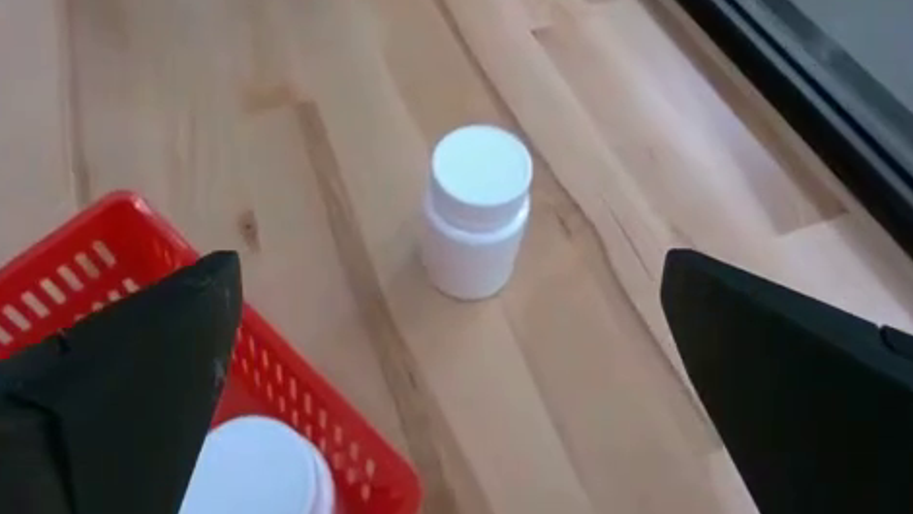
- After a quarter turn to the left, which edge would the red basket at (117, 247) be closer to, the bottom or top?
A. top B. bottom
- B.
- For a person standing where the camera is and facing the same way, which hand, right or left, is nearer to the red basket at (117, 247)?
A. left B. right
- A.
